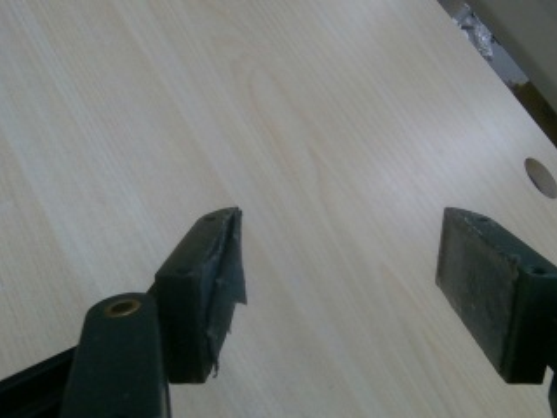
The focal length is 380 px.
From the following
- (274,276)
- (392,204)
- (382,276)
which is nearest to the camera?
(274,276)

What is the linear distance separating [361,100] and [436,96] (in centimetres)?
10.3

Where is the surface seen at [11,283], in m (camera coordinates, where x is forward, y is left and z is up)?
(0.150, 0.101, -0.028)

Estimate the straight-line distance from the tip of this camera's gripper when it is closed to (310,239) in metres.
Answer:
0.105

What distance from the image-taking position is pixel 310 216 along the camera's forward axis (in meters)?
0.223

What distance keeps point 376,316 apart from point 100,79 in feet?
0.649

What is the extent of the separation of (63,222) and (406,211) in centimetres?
20.4

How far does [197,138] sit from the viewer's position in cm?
21.5

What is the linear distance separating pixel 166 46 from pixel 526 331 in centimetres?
23.7

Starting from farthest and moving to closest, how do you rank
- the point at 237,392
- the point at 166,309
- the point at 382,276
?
1. the point at 382,276
2. the point at 237,392
3. the point at 166,309

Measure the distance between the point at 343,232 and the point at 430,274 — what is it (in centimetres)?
7.0

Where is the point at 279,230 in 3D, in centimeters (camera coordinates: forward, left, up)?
(21.0, -0.1, -1.2)

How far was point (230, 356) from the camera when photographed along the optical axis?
0.560 ft

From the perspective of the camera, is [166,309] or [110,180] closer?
[166,309]

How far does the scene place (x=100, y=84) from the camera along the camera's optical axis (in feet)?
0.670

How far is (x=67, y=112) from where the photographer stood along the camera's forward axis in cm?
19.0

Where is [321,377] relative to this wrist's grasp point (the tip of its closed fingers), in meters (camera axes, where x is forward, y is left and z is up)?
(0.071, -0.004, -0.075)

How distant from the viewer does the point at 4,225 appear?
0.158m

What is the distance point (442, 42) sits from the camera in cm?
40.9

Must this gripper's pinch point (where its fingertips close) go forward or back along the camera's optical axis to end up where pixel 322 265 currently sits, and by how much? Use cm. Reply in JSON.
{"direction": "forward", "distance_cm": 10.0}

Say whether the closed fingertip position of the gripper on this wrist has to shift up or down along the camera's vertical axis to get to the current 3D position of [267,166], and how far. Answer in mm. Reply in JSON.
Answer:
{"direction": "up", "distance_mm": 32}

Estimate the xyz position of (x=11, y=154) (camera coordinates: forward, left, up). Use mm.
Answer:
(171, 115, 24)

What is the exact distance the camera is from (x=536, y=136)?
40.9 centimetres

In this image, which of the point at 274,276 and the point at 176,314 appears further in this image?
the point at 274,276

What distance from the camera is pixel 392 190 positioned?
26.4 cm

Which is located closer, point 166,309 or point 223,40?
point 166,309

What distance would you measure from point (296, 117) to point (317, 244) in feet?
0.300
